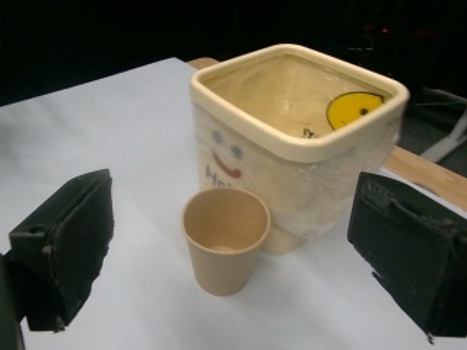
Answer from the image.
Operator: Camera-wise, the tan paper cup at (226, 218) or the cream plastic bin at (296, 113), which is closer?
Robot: The tan paper cup sits closer.
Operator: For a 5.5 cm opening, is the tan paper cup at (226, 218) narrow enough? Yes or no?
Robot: no
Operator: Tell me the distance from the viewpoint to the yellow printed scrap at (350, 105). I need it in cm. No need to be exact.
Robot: Around 34 cm.
